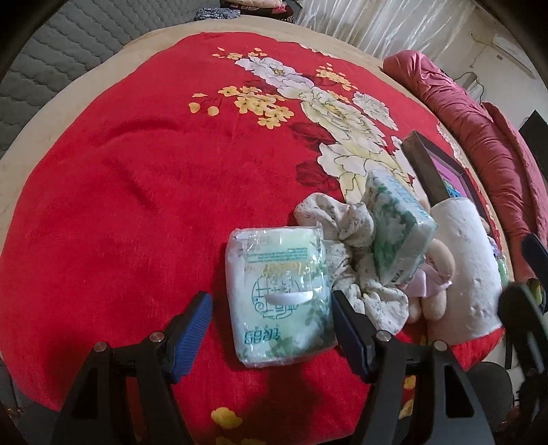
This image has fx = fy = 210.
From the camera's view, is it untrue that the pale plush toy seen at (425, 291) is not to the left of the green-and-white tissue pack seen at (278, 286)?
(1) no
(2) yes
1
If motion from the pale plush toy seen at (425, 291)'s position to the green-and-white tissue pack seen at (278, 286)'s position continued one more equal step, would it end up to the left or right of the green-and-white tissue pack seen at (278, 286)?
(1) left
(2) right
1
